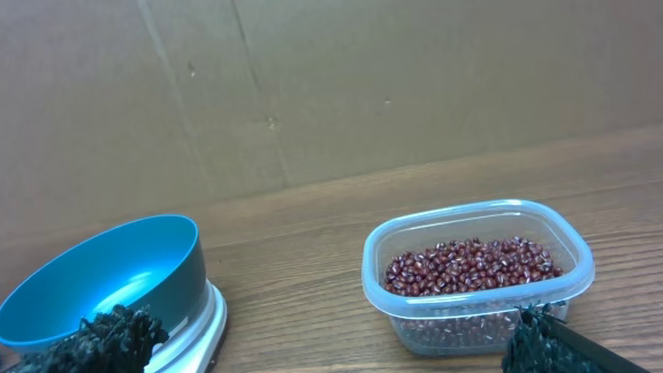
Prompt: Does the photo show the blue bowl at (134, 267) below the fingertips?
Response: No.

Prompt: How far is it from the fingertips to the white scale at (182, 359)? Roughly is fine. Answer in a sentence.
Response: The fingertips are 27 centimeters from the white scale at (182, 359).

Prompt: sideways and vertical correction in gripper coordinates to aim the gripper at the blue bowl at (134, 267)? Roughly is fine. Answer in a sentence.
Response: The in-plane displacement from the gripper axis to the blue bowl at (134, 267) amounts to 22 centimeters left and 17 centimeters down.

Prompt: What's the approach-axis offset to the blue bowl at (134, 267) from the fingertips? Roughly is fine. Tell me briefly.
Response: About 26 centimeters.

